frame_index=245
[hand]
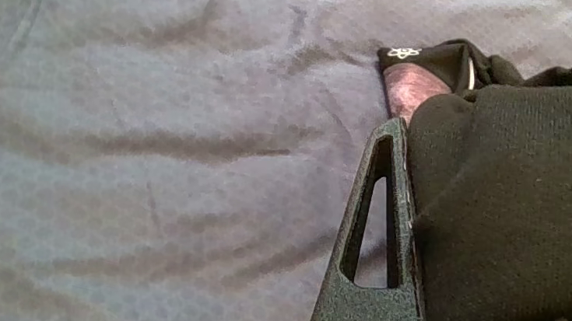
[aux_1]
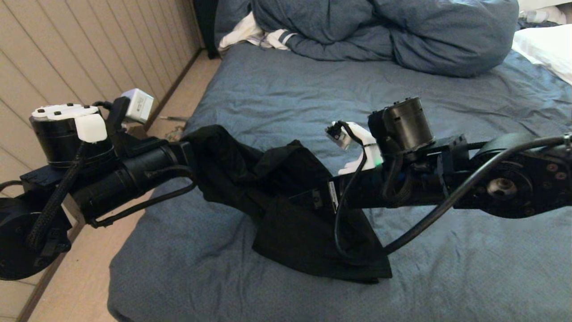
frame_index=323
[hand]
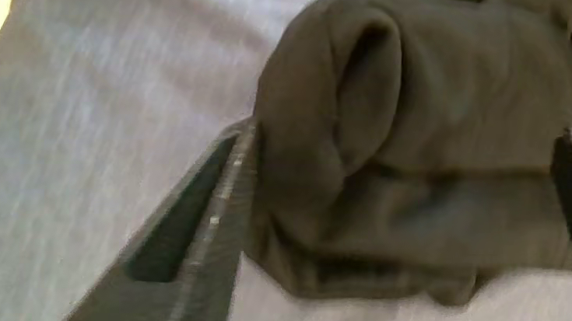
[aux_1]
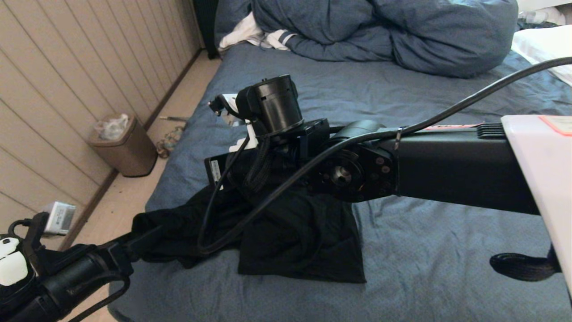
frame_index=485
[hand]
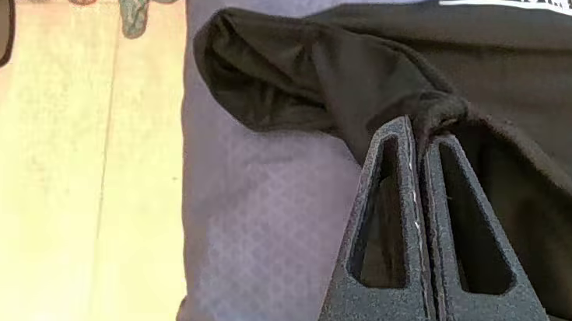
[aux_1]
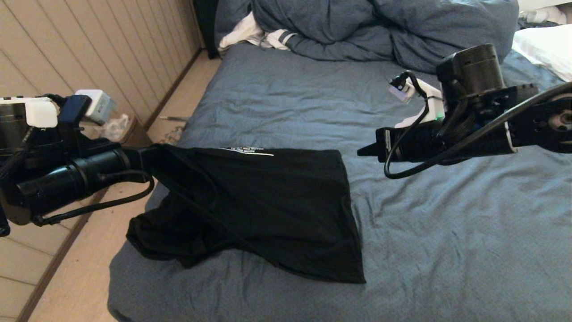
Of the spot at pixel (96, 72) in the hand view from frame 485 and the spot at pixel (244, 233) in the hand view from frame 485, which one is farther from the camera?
spot at pixel (96, 72) in the hand view from frame 485
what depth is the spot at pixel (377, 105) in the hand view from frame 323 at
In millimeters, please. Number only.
119
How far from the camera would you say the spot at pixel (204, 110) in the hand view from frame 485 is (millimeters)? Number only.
312
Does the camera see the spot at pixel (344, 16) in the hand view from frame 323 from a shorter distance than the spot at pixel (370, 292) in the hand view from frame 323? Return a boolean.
True
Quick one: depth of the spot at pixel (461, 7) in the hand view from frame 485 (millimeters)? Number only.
275
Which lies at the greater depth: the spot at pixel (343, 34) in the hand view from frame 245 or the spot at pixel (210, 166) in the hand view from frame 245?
spot at pixel (343, 34) in the hand view from frame 245
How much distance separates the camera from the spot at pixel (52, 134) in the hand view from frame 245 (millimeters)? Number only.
262
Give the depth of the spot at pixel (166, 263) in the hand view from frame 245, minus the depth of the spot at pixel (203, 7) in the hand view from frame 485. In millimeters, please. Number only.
-90
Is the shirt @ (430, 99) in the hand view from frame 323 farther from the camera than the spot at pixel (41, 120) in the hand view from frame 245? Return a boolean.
False
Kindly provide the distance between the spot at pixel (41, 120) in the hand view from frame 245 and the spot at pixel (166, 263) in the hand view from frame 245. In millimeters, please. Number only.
92
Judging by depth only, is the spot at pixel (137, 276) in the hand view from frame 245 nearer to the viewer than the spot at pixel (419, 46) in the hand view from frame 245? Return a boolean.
True
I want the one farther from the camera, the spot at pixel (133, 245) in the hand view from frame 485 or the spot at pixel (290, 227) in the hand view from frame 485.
spot at pixel (133, 245) in the hand view from frame 485
